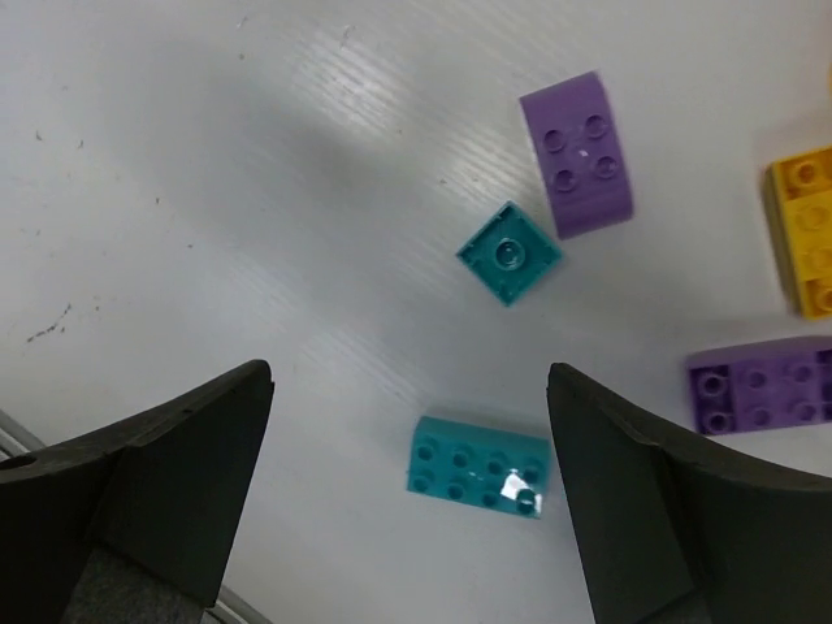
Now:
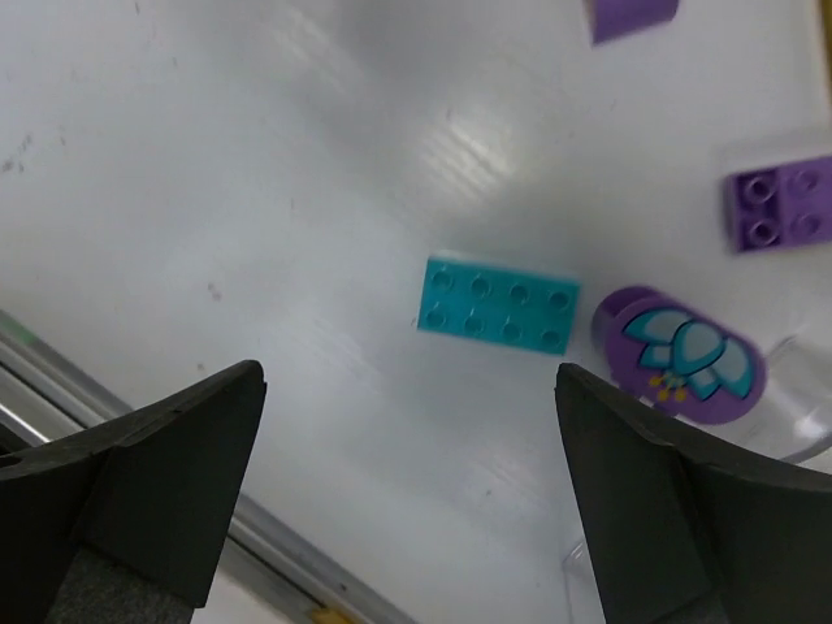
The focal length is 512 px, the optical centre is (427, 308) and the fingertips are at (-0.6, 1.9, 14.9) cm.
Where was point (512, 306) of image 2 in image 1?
[489, 476]
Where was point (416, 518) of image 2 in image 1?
out of view
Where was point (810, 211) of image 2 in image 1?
[762, 404]
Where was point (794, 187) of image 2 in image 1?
[745, 382]
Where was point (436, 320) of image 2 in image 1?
[422, 486]
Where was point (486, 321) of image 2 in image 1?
[467, 489]
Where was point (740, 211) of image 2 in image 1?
[697, 401]
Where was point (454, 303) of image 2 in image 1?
[438, 472]
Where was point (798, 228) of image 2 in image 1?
[751, 418]
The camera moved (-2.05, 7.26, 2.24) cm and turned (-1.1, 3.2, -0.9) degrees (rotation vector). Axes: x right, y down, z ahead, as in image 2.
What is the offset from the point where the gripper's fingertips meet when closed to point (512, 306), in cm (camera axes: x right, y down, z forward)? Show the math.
Match in image 1: (489, 476)
Lens distortion: small
Without the rotation = (489, 476) rotated by (1.1, -3.2, 0.9) degrees = (457, 465)
Shift in y = 465 − 306 = 159 px
Pixels from centre = 465 − 308 = 157 px
Depth = (focal length × move down − pixels from centre × move ahead) / shift = (512 × 7.26 − 157 × 2.24) / 159 = (3717.12 − 351.68) / 159 = 3365.44 / 159 = 21.2 cm
Right of the camera = (x − centre x) × depth / focal length = (512 − 427) × 21.2 / 512 = 3.5 cm
Down from the camera = (y − centre y) × depth / focal length = (306 − 308) × 21.2 / 512 = -0.1 cm
Offset = (right, down, depth) − fingertips = (3.5, -0.1, 21.2) − (-0.6, 1.9, 14.9) = (4.1, -2.0, 6.3) cm
Between the fingers? no
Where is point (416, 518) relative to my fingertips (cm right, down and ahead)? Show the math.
Match in image 1: out of view, so can't triangulate
Depth ≈ 25.6 cm
Right of the camera = (x − centre x) × depth / focal length = (416 − 427) × 25.6 / 512 = -0.6 cm
Down from the camera = (y − centre y) × depth / focal length = (518 − 308) × 25.6 / 512 = 10.5 cm
Offset = (right, down, depth) − fingertips = (-0.6, 10.5, 25.6) − (-0.6, 1.9, 14.9) = (0.0, 8.6, 10.7) cm
Between the fingers? no
